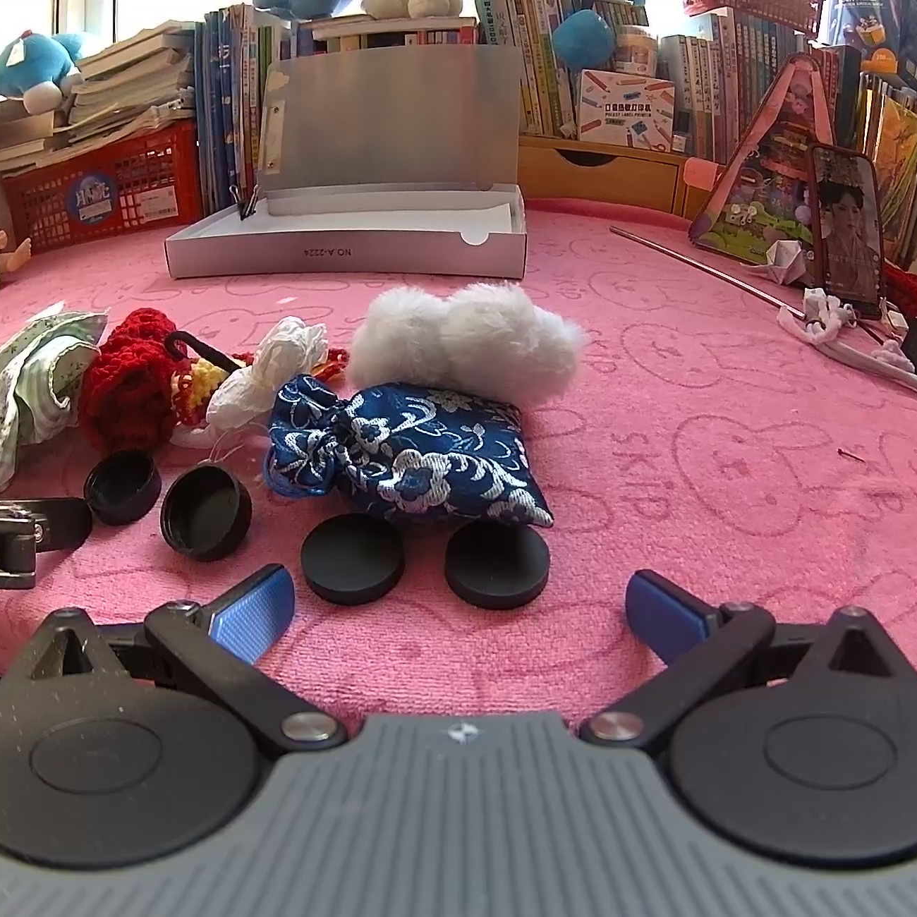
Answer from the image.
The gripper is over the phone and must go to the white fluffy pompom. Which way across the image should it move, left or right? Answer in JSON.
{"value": "left"}
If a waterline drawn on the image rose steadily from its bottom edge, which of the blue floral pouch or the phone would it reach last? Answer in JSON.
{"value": "the phone"}
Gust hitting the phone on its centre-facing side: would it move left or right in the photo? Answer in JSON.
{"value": "right"}
